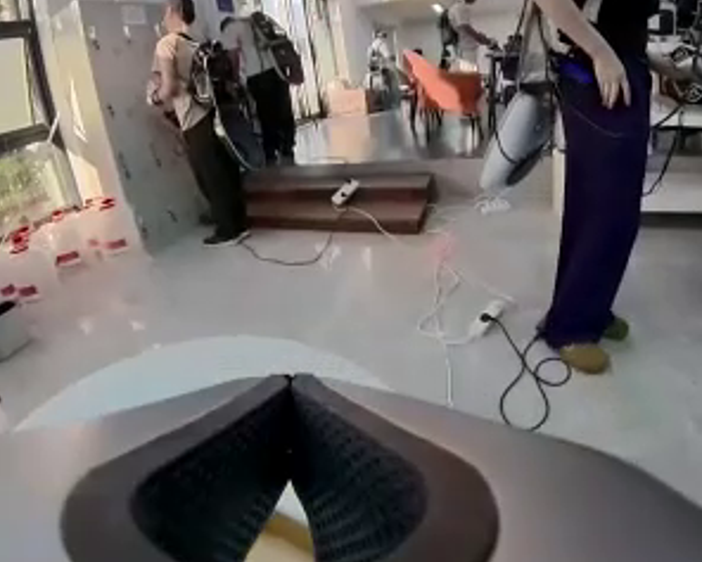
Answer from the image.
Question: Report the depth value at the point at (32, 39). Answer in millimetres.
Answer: 1623 millimetres.

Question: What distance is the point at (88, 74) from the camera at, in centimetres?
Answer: 164.8 centimetres.

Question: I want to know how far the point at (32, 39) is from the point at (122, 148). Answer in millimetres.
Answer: 1241 millimetres.

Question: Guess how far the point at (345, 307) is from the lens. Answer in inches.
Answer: 65.3 inches.

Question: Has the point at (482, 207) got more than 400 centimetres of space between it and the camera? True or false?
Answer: False.

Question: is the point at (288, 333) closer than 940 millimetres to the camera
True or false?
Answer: False.

